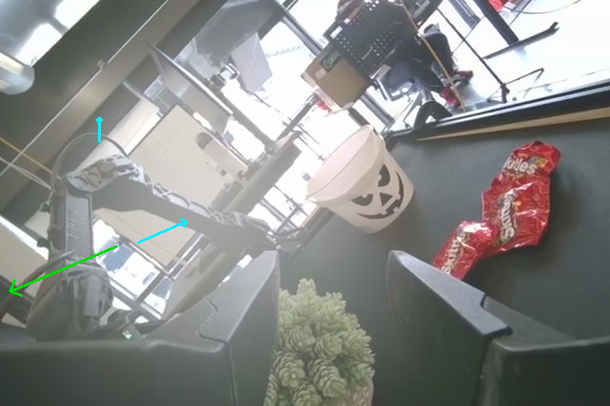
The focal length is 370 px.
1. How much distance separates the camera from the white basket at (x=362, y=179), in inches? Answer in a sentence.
The distance between the lens and the white basket at (x=362, y=179) is 20.3 inches.
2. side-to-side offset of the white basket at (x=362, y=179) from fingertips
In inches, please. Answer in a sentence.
The lateral shift required before the jaws line up with the white basket at (x=362, y=179) is 2.8 inches to the right.
